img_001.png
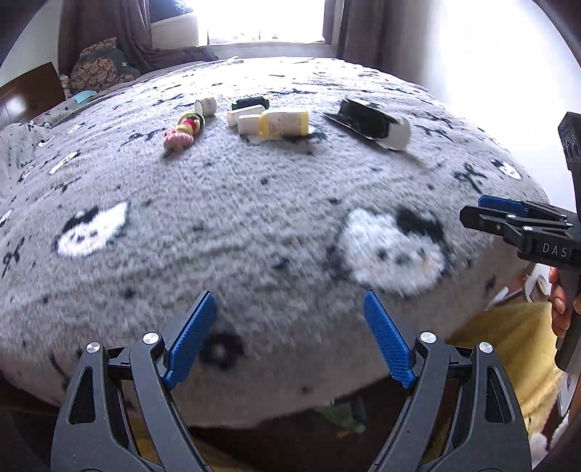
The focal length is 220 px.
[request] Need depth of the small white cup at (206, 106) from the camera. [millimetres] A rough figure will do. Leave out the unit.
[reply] 279
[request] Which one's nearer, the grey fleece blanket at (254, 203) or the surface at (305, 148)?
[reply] grey fleece blanket at (254, 203)
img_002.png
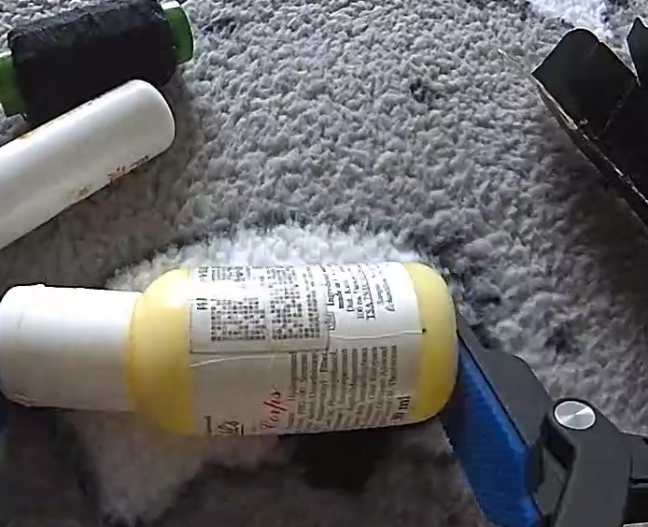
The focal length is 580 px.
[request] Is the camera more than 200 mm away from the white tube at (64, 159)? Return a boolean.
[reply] False
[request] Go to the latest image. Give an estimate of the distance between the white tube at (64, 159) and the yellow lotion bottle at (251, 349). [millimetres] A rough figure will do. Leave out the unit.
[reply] 62
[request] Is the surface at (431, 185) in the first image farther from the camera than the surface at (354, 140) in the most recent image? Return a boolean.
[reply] True
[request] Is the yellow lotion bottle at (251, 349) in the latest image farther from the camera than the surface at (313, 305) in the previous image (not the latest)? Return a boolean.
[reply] False
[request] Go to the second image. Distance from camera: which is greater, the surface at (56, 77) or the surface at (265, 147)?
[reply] surface at (265, 147)
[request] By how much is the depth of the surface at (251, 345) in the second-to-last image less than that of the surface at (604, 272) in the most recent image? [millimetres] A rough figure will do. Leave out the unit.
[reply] 40
